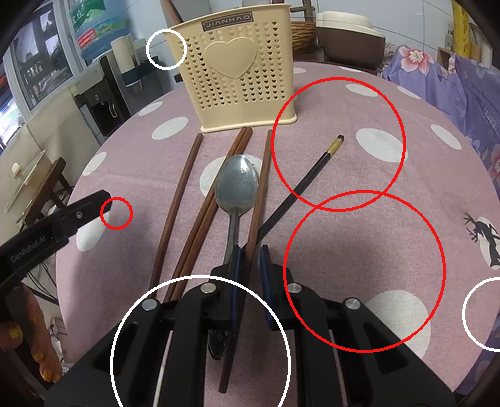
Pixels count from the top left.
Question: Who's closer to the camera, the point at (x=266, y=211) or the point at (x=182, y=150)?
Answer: point at (x=266, y=211)

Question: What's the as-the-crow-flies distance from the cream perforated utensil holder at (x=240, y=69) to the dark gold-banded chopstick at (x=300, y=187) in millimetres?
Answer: 147

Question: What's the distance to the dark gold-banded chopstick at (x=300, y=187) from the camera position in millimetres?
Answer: 159

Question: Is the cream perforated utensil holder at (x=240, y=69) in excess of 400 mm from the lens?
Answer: No.

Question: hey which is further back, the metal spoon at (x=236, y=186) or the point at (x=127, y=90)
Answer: point at (x=127, y=90)

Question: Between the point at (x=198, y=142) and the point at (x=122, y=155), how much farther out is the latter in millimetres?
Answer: 43

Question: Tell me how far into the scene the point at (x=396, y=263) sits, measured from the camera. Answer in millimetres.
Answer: 106

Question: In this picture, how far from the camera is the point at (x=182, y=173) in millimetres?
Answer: 199

